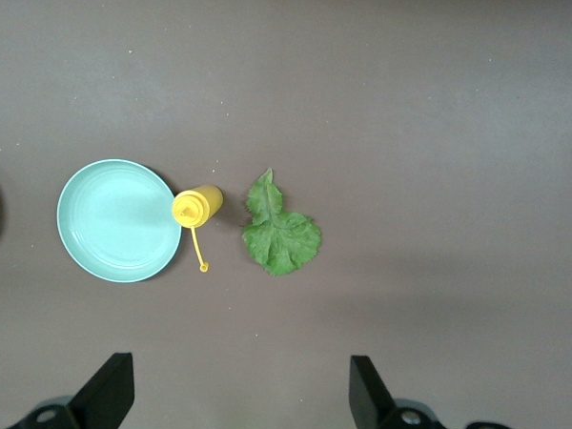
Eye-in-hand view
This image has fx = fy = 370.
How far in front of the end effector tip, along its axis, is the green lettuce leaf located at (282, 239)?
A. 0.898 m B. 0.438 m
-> B
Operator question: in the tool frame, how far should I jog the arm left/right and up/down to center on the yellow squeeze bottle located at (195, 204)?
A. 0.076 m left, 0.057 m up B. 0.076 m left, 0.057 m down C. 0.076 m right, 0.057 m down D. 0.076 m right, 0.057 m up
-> A
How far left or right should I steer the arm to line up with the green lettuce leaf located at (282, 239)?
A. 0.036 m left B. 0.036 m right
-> B
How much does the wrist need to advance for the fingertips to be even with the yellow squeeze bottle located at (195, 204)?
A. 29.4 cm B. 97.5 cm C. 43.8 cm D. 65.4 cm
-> A
